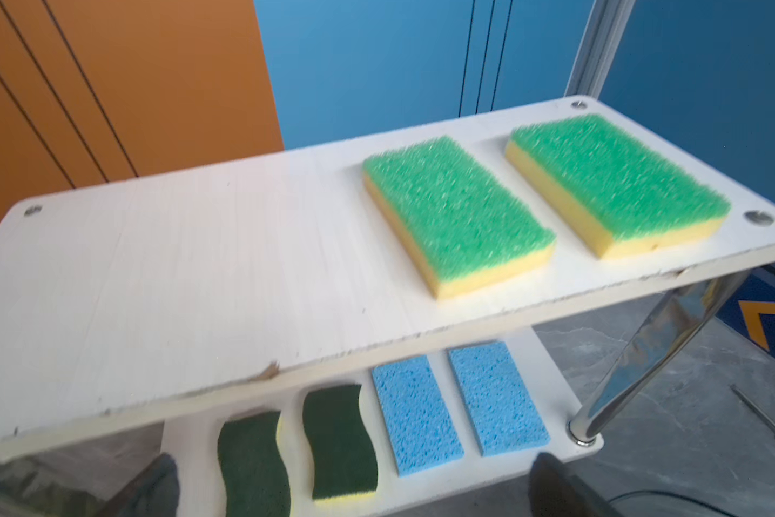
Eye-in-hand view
Q1. If pixels are streamed from the bottom row upward, does the green-topped sponge @ (625, 196) arrive after the green sponge @ (337, 435)?
A1. yes

Q2. In a depth map from this camera where larger values mean farther, would the green sponge @ (337, 435) have a larger value than the green-topped sponge @ (625, 196)?
A2. yes

Q3. Which way would a fan aimed from the green-topped sponge @ (625, 196) at the green sponge @ (337, 435) push the air, left or right as seen by the camera?
A3. left

Q4. Looking from the bottom of the picture upward, is the green-topped sponge @ (625, 196) seen earlier than the green sponge @ (337, 435)?
A4. no

Q5. With two side-by-side cameras at this spot, which would have the smaller pixel offset between views: the green-topped sponge @ (625, 196) or the green sponge @ (337, 435)?
A5. the green sponge

